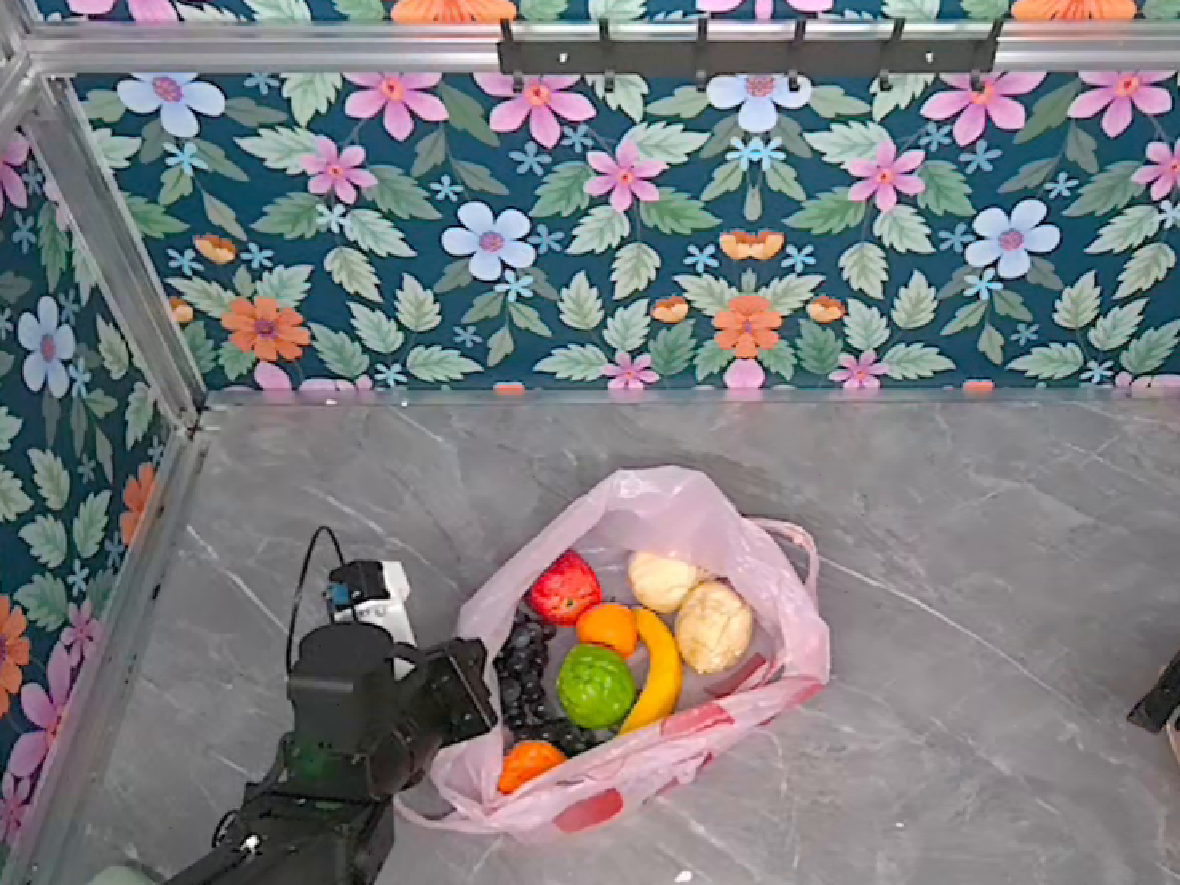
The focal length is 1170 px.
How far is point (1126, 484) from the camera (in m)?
1.162
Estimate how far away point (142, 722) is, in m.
1.001
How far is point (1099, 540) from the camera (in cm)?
112.2
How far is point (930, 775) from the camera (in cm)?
96.1
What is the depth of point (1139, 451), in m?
1.194
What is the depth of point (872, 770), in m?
0.971
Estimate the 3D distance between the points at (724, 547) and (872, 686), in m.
0.190
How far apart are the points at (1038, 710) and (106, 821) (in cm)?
78.1
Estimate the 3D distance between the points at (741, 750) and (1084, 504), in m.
0.439
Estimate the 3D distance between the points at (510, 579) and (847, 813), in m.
0.331
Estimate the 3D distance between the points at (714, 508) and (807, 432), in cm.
29.0
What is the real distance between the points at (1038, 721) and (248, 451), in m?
0.815
